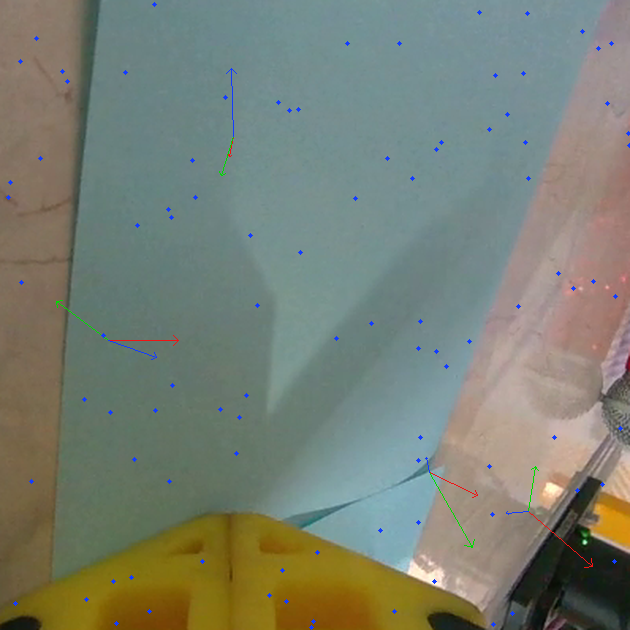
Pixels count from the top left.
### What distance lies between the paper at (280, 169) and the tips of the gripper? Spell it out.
six centimetres

